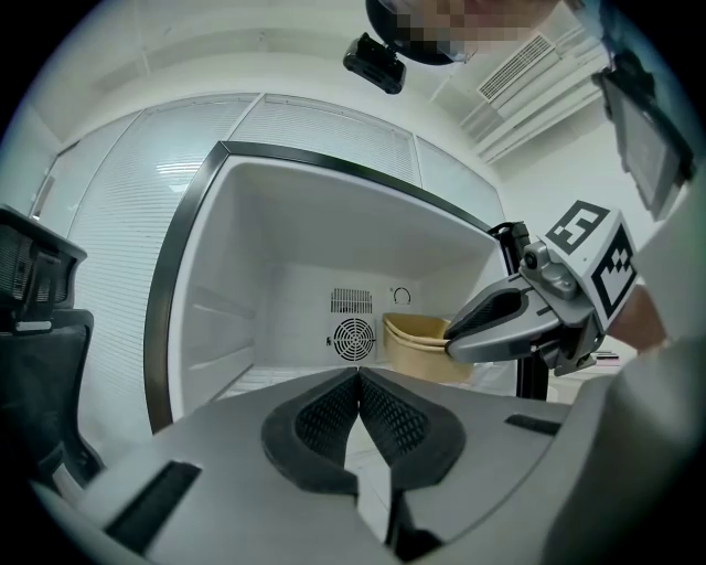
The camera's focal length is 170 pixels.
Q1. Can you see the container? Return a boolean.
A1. true

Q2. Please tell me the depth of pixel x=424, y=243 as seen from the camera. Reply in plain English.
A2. 245 millimetres or so.

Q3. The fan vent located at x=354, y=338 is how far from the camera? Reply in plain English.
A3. 314 millimetres or so.

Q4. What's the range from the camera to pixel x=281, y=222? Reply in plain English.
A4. It's 176 millimetres away.

